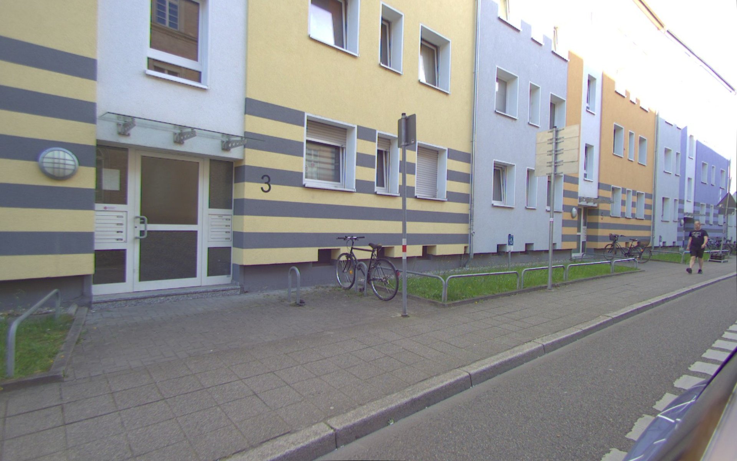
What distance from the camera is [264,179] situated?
6.72m

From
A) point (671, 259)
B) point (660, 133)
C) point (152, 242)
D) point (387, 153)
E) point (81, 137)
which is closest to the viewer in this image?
point (81, 137)

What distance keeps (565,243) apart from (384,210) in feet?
30.6

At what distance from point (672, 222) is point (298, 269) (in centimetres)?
2517

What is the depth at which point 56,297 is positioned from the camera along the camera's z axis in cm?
489

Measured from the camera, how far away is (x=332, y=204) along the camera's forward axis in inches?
304

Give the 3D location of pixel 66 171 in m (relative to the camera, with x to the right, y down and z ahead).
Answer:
(-3.82, -0.67, 4.89)

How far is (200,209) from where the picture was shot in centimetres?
646

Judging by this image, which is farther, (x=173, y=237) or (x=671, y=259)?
(x=671, y=259)

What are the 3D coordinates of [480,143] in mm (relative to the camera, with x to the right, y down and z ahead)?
(3437, -2322, 11181)

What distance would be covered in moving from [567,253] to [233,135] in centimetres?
1368

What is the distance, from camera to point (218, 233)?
21.9ft

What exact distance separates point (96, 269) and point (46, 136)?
1.84m

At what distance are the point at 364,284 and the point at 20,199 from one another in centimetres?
510

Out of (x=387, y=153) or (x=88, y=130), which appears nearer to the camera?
(x=88, y=130)

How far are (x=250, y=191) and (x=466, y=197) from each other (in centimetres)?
648

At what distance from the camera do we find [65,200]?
4915 mm

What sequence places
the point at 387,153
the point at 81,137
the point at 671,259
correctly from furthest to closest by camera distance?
the point at 671,259
the point at 387,153
the point at 81,137

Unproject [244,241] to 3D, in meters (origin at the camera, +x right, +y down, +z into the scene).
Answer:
(-2.03, 0.25, 6.52)

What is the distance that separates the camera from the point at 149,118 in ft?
15.9

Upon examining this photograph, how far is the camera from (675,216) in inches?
892

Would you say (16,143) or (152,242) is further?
(152,242)

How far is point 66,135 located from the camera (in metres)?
4.90
